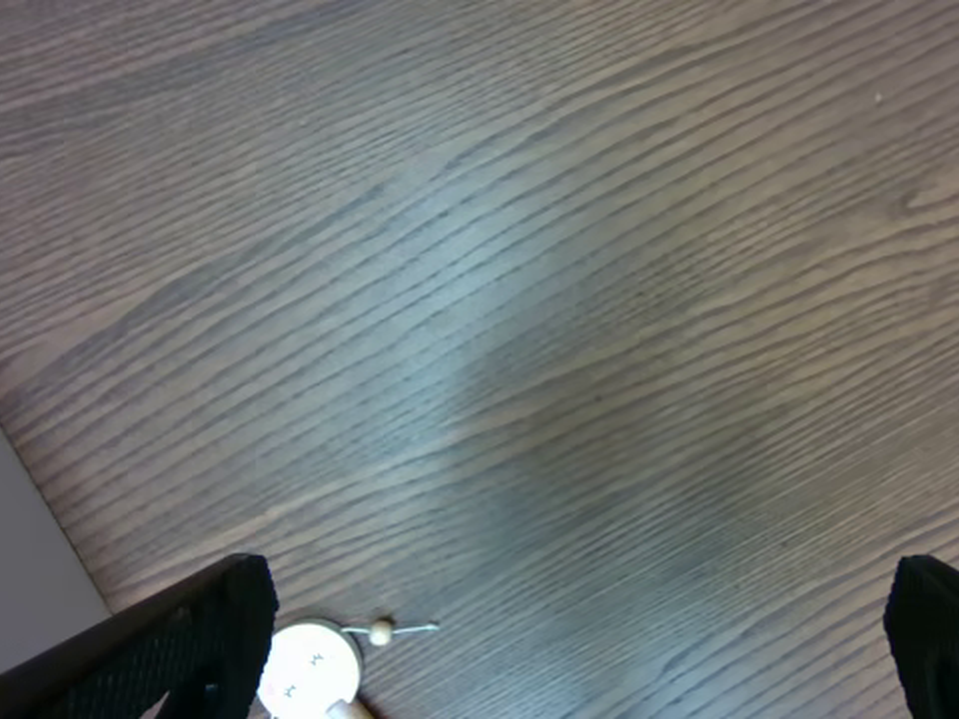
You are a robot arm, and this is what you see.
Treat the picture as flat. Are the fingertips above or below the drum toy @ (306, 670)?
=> Above
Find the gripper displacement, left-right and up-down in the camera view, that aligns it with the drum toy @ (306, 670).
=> Left by 5.1in, then down by 7.8in
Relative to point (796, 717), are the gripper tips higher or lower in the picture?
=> Higher
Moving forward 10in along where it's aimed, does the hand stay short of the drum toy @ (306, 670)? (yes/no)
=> No
